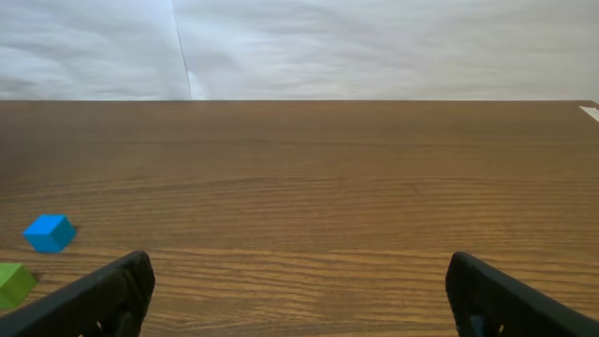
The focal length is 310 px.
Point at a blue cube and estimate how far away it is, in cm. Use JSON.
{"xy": [50, 232], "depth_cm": 29.5}
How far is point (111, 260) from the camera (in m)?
0.298
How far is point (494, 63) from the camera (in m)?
0.554
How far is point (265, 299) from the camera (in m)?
0.263
